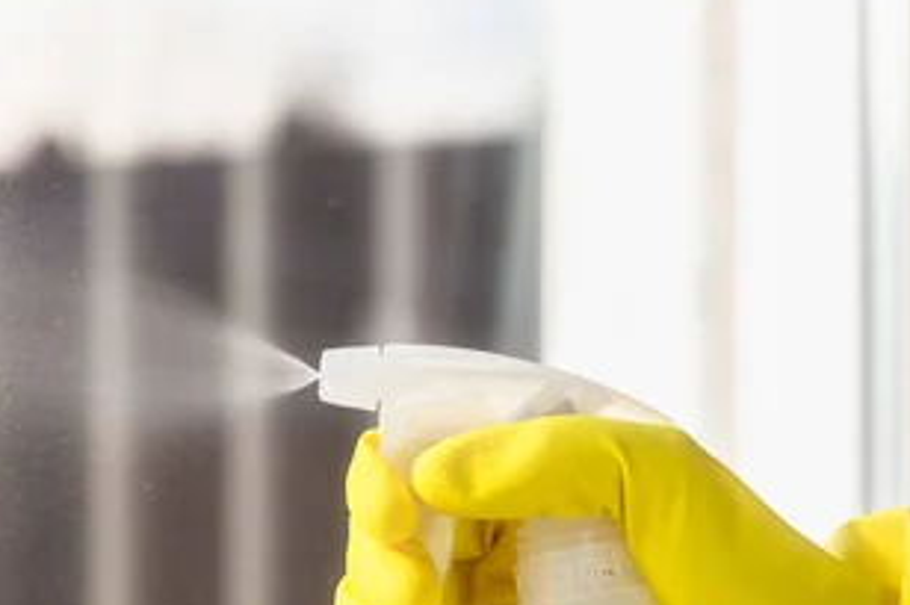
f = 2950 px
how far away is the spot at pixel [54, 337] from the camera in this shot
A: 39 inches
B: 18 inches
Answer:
A
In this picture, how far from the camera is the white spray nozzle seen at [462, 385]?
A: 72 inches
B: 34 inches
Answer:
B
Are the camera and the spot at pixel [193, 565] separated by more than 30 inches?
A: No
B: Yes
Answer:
B
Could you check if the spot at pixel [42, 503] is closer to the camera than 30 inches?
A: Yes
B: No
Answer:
B
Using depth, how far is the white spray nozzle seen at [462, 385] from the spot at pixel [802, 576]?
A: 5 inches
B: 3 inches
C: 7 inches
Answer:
A
